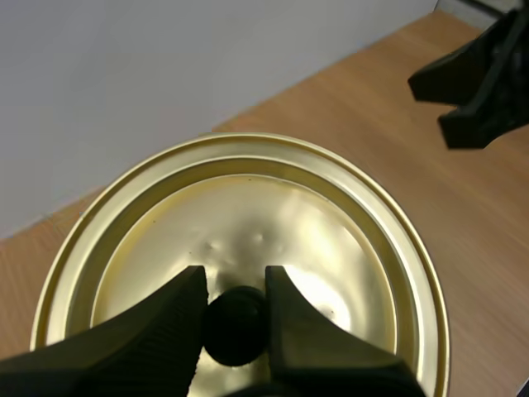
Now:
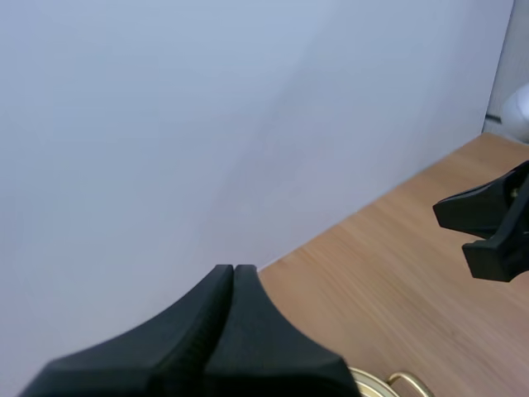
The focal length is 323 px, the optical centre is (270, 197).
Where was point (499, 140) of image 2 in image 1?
[450, 19]
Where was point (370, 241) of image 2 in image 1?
[307, 119]
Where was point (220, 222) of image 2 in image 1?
[109, 67]
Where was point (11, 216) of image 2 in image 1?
out of view
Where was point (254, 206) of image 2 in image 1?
[162, 51]
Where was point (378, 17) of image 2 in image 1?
out of view
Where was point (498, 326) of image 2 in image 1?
[430, 208]
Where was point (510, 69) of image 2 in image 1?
out of view
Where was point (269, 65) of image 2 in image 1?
out of view
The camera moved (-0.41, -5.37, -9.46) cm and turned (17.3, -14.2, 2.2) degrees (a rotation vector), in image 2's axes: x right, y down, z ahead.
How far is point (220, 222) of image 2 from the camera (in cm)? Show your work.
Same point in image 1: (109, 67)
Lens distortion: small
With the camera's turn undone = (109, 67) rotated by (-17.3, 14.2, -2.2) degrees = (204, 181)
Parallax in y = 181 - 222 = -41 px
Pixels from centre = 181 - 197 = -16 px
Depth = (focal length * move down - pixels from centre * move ahead) / parallax = (323 * (-5.37) - (-16) * (-9.46)) / (-41) = (-1734.51 - 151.36) / (-41) = -1885.87 / (-41) = 46.0 cm
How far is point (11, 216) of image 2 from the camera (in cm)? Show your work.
Same point in image 1: out of view, so can't triangulate
Estimated depth: about 31.4 cm
